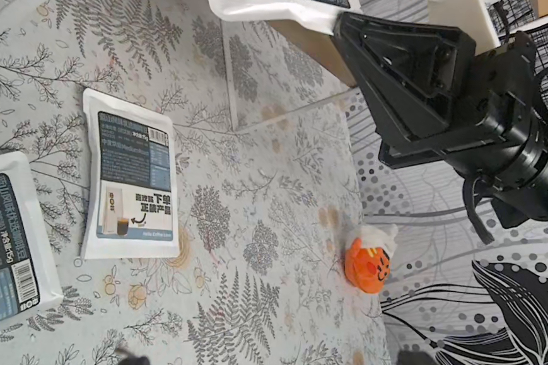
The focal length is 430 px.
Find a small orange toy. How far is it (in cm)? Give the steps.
Position in the image: (367, 263)
Endpoints: (345, 256), (386, 276)
Span in the image = √((386 − 345)² + (276 − 256)²) = 46 px
True span ≈ 7.0 cm
Depth = focal length × true span ÷ span in the image = 430 × 7.0 ÷ 46 = 65.4 cm
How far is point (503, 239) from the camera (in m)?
0.730
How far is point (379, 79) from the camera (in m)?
0.241
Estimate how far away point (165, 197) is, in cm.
37.8
